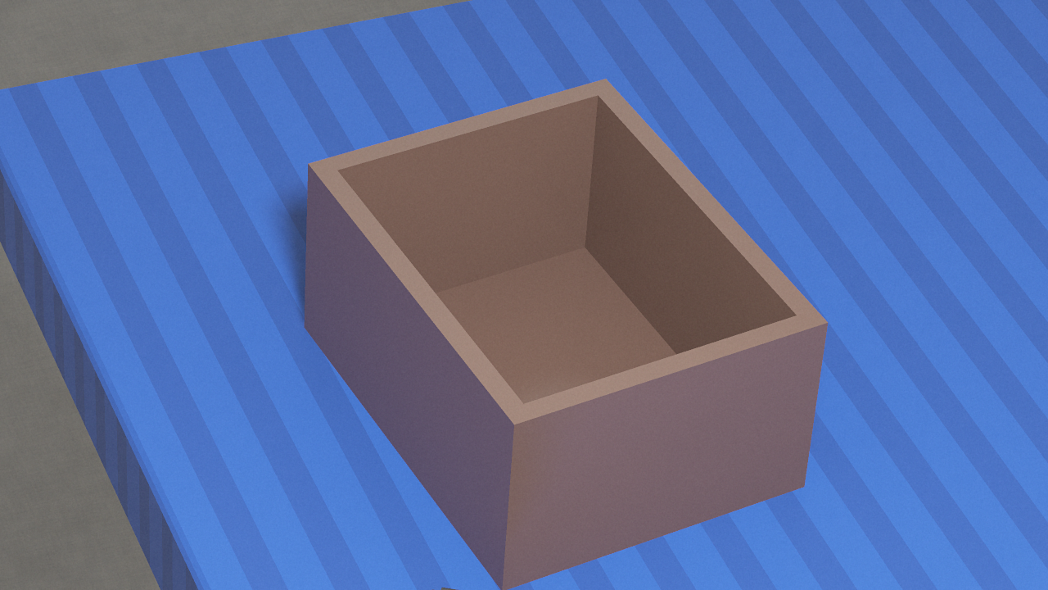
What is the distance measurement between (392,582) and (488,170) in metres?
0.111

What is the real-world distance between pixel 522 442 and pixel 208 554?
81mm

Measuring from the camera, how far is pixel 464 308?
87.5 centimetres

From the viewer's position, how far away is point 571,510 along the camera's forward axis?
2.627 ft

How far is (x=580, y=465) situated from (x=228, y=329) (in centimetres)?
11.6

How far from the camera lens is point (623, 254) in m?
0.877

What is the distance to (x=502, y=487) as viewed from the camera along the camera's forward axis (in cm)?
78.9

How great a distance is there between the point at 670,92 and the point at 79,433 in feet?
3.751

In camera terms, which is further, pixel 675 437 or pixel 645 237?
pixel 645 237

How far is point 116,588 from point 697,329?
114.5 cm

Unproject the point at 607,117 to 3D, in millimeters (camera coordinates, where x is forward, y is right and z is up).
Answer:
(864, 20, 42)

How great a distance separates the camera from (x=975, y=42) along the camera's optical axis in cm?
97.6

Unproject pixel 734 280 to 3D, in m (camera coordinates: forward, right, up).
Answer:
(0.829, 0.048, 0.003)

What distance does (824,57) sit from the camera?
96.7 cm

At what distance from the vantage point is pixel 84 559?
1.973 metres

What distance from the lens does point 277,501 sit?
82.4 cm

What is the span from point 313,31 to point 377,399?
15.5 cm

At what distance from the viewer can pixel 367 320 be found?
83.3 cm

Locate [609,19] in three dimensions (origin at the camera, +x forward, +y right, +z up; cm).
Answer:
(97.5, 2.3, 7.4)
